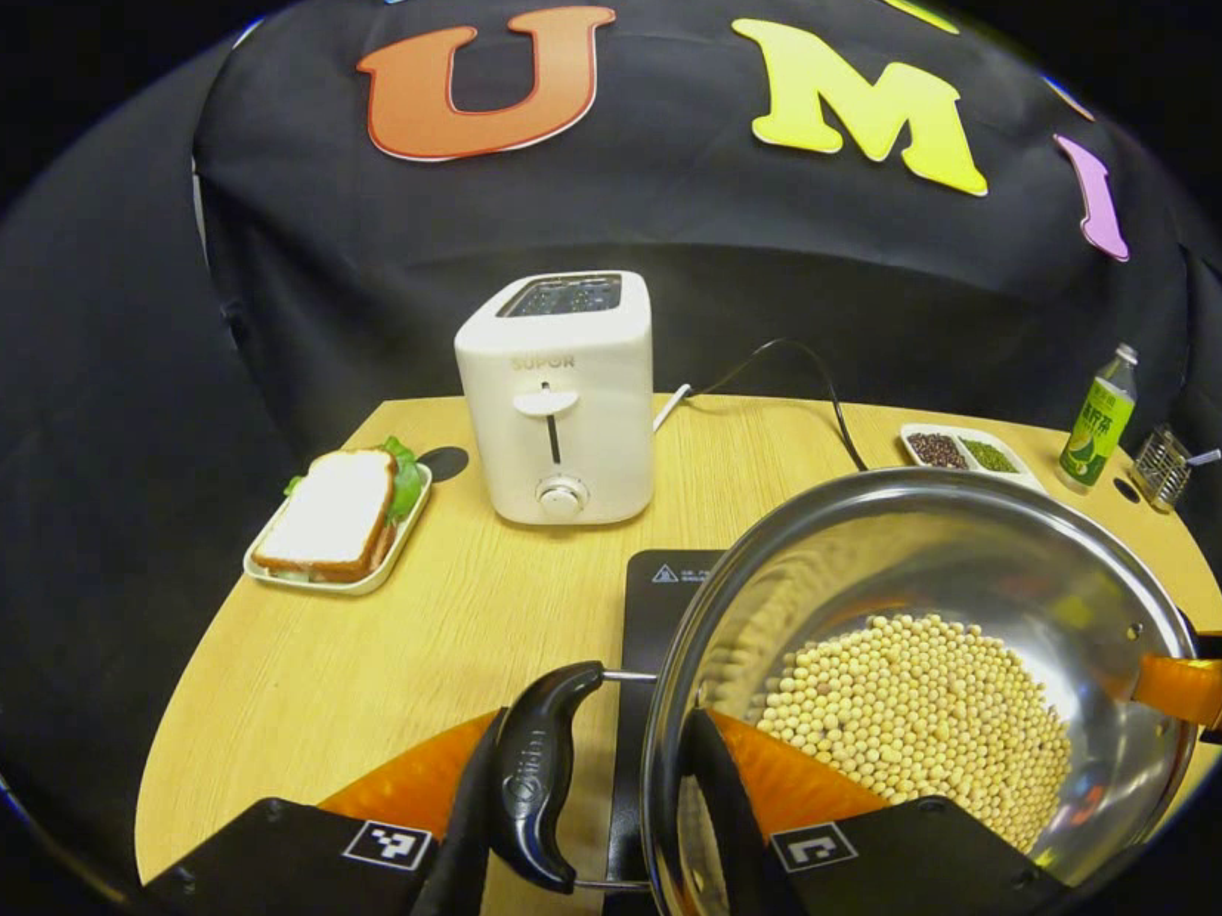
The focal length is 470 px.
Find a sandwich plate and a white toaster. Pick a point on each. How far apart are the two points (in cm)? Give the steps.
Sandwich plate: pixel (288, 578), depth: about 26.7 cm
White toaster: pixel (557, 339), depth: about 23.8 cm
Offset in the image plane: about 24.9 cm
Depth offset = 26.7 - 23.8 = 2.9 cm
Total distance = sqrt(offset in the image plane^2 + depth offset^2) = sqrt(24.9^2 + 2.9^2) = 25.1 cm
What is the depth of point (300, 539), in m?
0.267
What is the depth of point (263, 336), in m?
0.453
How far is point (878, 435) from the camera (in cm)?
42.3
